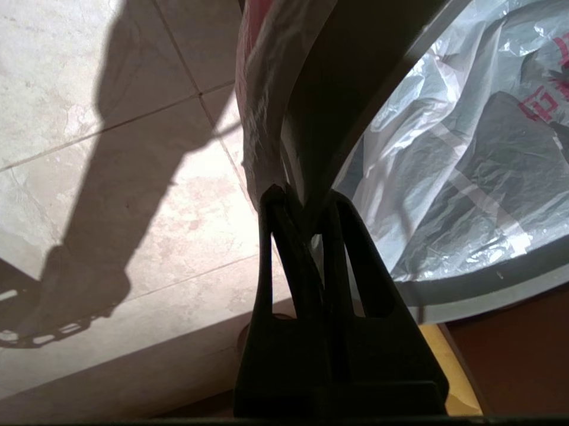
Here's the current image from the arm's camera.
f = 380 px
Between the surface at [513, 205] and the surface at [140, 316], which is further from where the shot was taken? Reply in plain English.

For the surface at [140, 316] versus the surface at [513, 205], the deeper object is the surface at [140, 316].

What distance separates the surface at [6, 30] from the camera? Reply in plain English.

In camera coordinates, the surface at [6, 30] has a depth of 31.6 cm.

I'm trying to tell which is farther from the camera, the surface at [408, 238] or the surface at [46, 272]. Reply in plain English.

Of the two, the surface at [408, 238] and the surface at [46, 272], the farther is the surface at [46, 272].

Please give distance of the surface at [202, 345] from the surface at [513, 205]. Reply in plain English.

The segment joining the surface at [202, 345] and the surface at [513, 205] has a length of 74.9 cm.

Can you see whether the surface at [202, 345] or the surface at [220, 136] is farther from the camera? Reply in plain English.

Of the surface at [202, 345] and the surface at [220, 136], the camera is farther from the surface at [202, 345].

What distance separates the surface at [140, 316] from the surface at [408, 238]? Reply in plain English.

The Euclidean distance from the surface at [140, 316] to the surface at [408, 238] measures 60.4 cm.

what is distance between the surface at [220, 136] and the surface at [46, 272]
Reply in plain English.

Going straight from the surface at [220, 136] to the surface at [46, 272] covers 33.0 cm.

